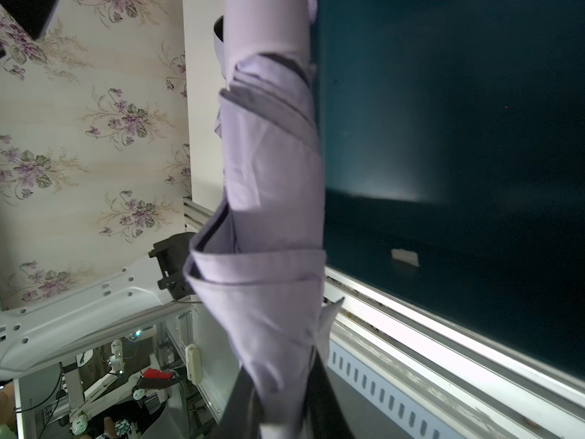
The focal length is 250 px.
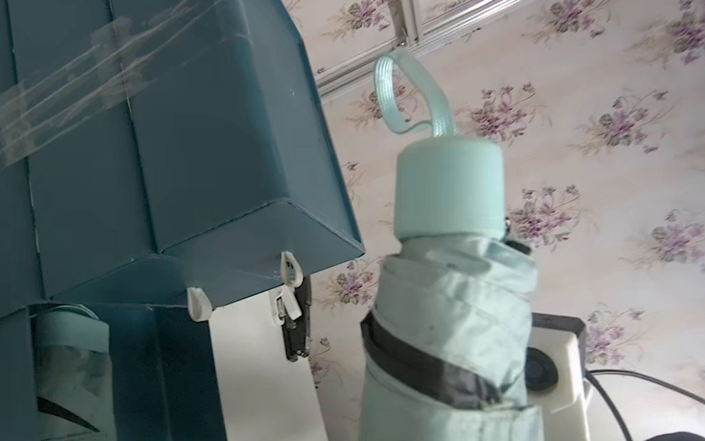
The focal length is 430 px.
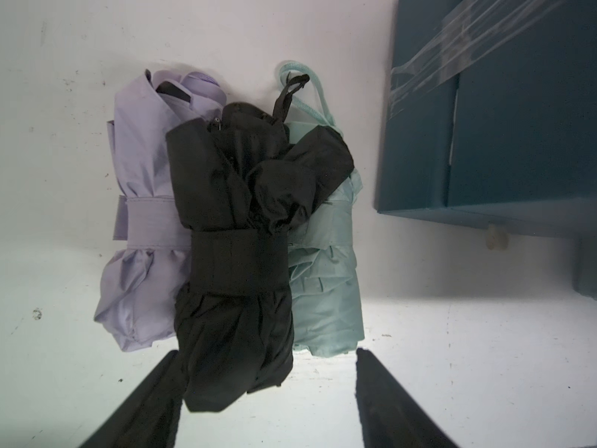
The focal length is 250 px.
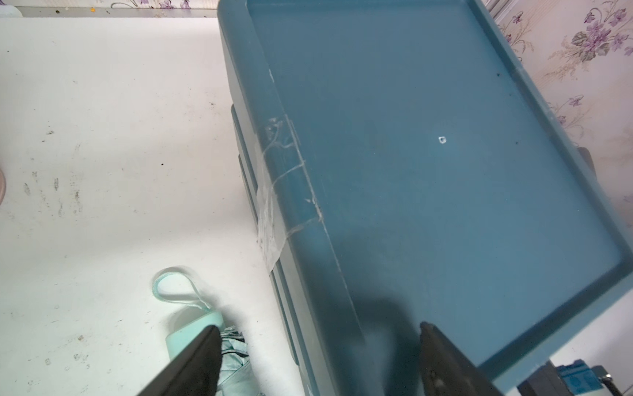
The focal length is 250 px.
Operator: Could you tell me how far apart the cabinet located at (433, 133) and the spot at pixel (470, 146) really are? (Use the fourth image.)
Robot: 2.4 centimeters
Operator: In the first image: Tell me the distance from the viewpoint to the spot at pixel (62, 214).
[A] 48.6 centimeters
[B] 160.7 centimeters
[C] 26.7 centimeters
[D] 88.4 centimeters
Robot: A
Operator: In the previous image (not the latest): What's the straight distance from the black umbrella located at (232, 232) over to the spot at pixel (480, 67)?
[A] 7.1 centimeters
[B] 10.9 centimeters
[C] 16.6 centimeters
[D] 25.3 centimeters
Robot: C
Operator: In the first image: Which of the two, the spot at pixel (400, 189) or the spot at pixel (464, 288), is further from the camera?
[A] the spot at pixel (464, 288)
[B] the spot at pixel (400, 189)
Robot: B
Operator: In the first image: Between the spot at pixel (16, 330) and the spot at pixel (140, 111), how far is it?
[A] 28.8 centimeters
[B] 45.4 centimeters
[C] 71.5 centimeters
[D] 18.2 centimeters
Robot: B
